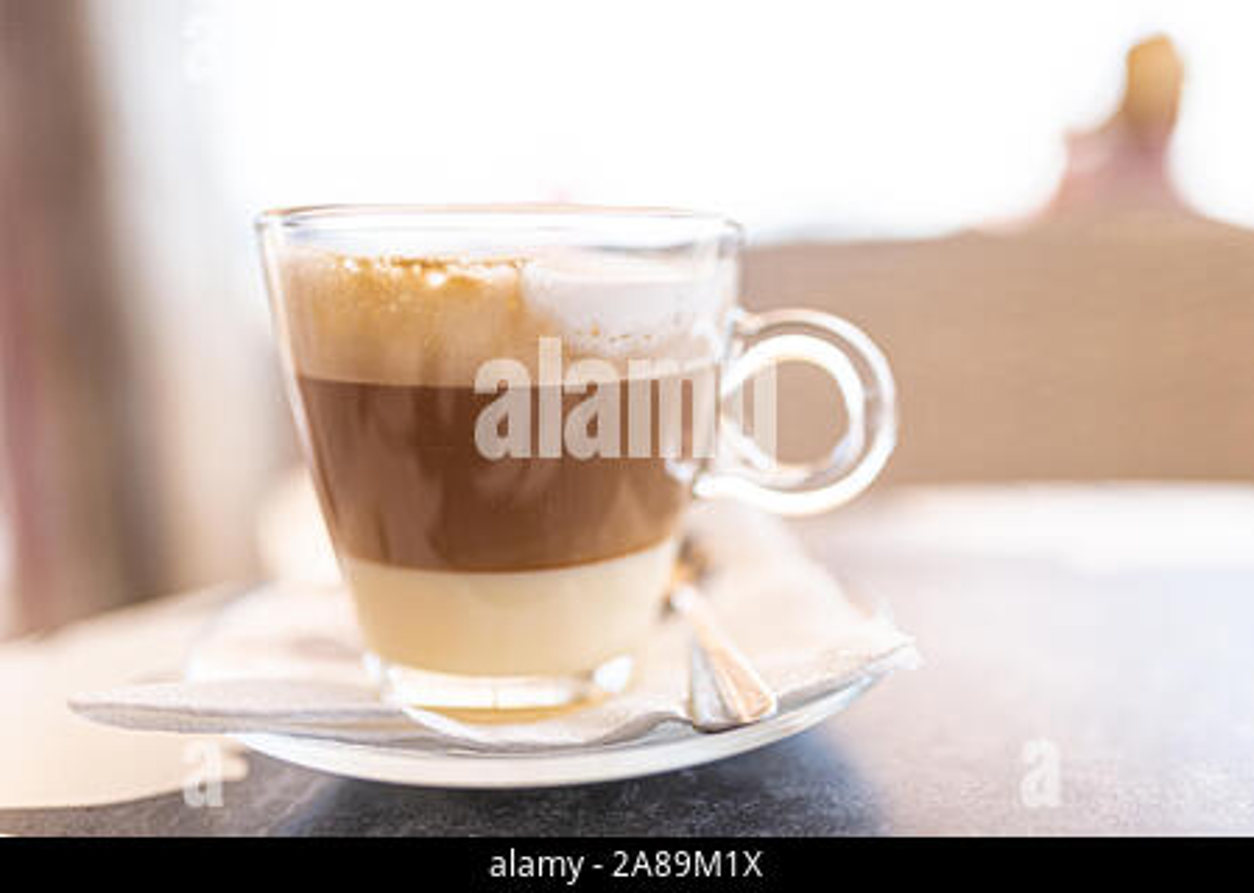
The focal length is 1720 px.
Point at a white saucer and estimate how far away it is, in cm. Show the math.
Location: (554, 766)
Edges: (235, 738), (883, 671)
Size in the image = √((883 − 235)² + (738 − 671)²) = 651 px
Actual size ≈ 9.3 cm
Distance = focal length × actual size ÷ size in the image = 1720 × 9.3 ÷ 651 = 24.6 cm
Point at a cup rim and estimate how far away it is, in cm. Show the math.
Location: (484, 216)
Edges: (261, 216), (741, 227)
Size in the image = √((741 − 261)² + (227 − 216)²) = 480 px
Actual size ≈ 7.7 cm
Distance = focal length × actual size ÷ size in the image = 1720 × 7.7 ÷ 480 = 27.6 cm
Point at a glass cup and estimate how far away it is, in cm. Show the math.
Location: (537, 425)
Edges: (303, 442), (889, 408)
Size in the image = √((889 − 303)² + (442 − 408)²) = 587 px
Actual size ≈ 9.6 cm
Distance = focal length × actual size ÷ size in the image = 1720 × 9.6 ÷ 587 = 28.1 cm
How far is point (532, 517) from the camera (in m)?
0.279
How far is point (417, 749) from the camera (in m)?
0.245
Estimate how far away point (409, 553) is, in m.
0.285
